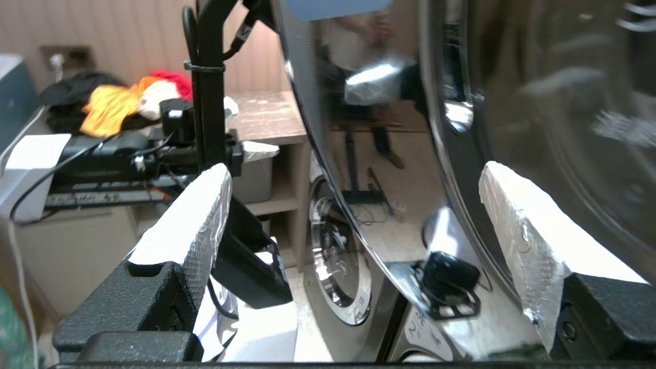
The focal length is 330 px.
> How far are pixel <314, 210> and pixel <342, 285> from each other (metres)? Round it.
0.3 metres
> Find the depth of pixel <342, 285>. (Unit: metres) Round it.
1.3 metres
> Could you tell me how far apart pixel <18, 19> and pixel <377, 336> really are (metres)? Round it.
1.8 metres
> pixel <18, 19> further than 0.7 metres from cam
yep
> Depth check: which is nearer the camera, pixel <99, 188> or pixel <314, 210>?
pixel <99, 188>
